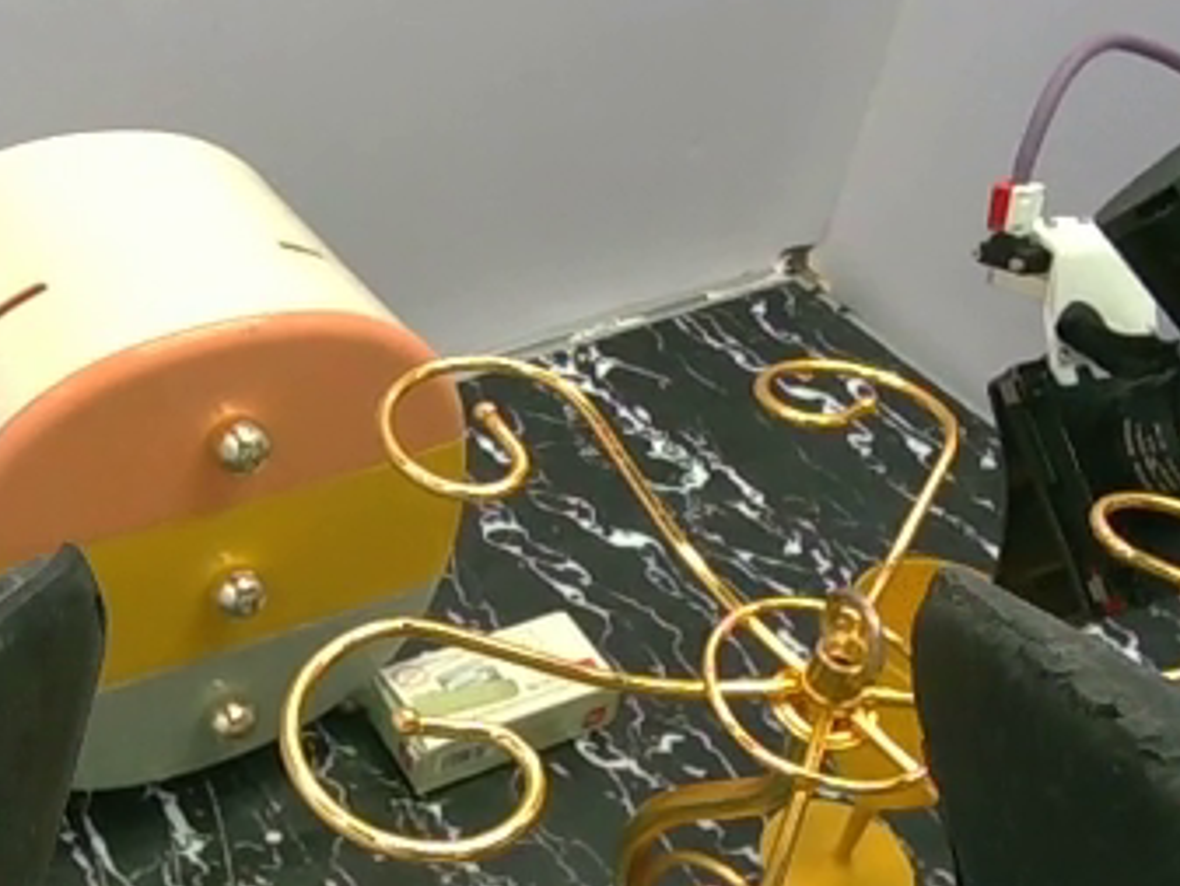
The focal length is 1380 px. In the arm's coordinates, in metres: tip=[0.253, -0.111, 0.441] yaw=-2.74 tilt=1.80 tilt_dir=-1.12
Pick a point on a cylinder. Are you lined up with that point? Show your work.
Cylinder: pixel (124, 418)
Spot straight below the gripper: below the image
Gap right in the image ≈ -0.106 m
Gap up in the image ≈ 0.277 m
Image right, in the arm's axes = (cos(yaw), sin(yaw)) = (cos(-2.74), sin(-2.74)) = (-0.920, -0.391)
Image up, in the arm's axes = (-sin(yaw), cos(yaw)) = (0.391, -0.920)
Move = gap right × image right + gap up × image up = -0.106 × (-0.920, -0.391) + 0.277 × (0.391, -0.920) = (0.206, -0.213) m
Target = tip + move = (0.253, -0.111) + (0.206, -0.213) = (0.459, -0.324) m
Distance to move = √(0.206² + (-0.213)²) = 0.296 m
Lined up (within 0.02 m)? 0.296 ≥ 0.02, so no
